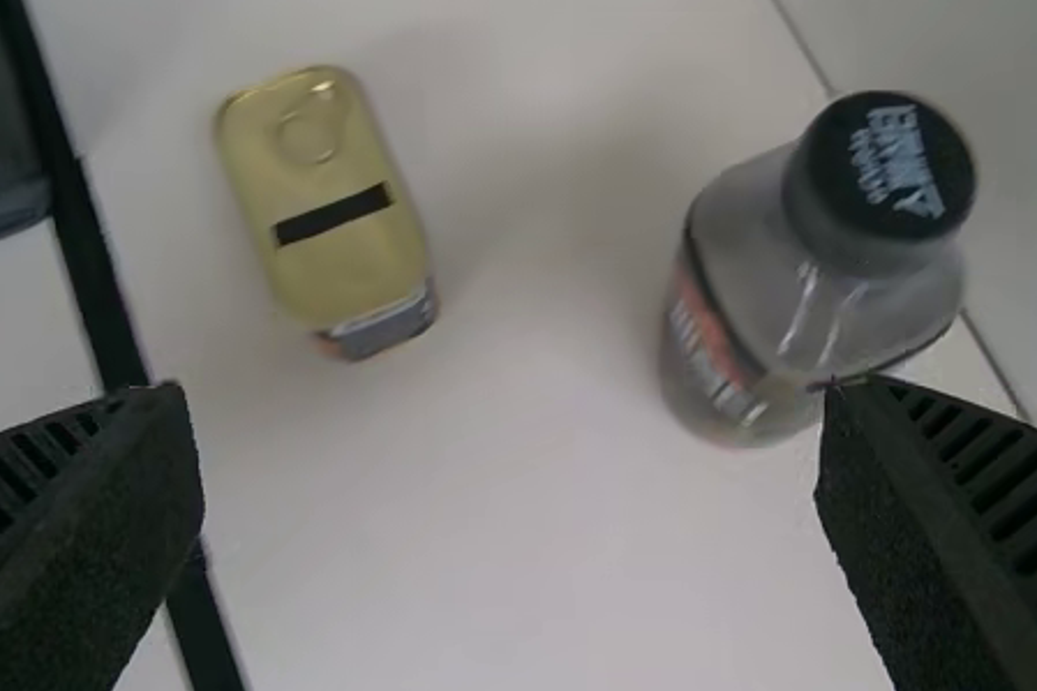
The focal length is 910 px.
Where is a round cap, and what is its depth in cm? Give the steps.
Pixel: (883, 165)
Edges: (787, 170), (970, 165)
Span in pixels = sqrt((970 - 787)^2 + (170 - 165)^2) = 183 px
Real span ≈ 3.7 cm
Distance from the camera = focal length * real span / span in pixels = 910 * 3.7 / 183 = 18.4 cm
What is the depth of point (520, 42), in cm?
39.1
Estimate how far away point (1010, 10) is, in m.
0.405
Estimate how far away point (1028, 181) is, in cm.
37.9
